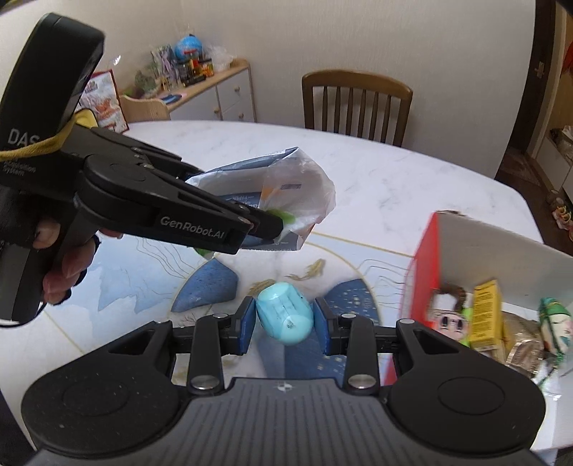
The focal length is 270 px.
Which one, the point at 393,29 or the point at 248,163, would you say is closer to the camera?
the point at 248,163

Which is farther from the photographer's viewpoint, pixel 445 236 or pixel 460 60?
pixel 460 60

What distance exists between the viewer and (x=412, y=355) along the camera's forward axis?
0.214 feet

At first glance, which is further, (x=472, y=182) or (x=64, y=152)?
(x=472, y=182)

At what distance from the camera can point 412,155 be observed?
49.7cm

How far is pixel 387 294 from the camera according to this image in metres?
0.298

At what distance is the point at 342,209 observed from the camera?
0.399 m

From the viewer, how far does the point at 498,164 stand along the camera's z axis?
967mm

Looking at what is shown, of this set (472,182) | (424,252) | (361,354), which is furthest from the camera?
(472,182)

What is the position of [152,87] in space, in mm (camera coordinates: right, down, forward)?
(-518, -597, 840)

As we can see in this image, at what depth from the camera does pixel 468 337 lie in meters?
0.228

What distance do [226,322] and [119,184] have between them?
0.065 meters

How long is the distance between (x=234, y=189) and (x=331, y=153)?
14.94 inches

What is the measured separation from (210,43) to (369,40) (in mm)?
758

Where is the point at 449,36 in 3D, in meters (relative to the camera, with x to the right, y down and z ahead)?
(0.662, -0.810, 0.680)

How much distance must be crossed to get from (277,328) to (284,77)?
4.101ft

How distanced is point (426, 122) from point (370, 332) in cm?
124.4

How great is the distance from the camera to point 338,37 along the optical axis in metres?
0.870

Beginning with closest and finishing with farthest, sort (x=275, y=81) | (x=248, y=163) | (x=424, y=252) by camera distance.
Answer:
(x=248, y=163), (x=424, y=252), (x=275, y=81)

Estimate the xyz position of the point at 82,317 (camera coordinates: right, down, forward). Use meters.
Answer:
(-0.284, 0.109, 0.289)

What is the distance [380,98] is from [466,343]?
1.019m

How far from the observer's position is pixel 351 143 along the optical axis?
0.533m

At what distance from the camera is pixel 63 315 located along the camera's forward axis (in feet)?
0.946
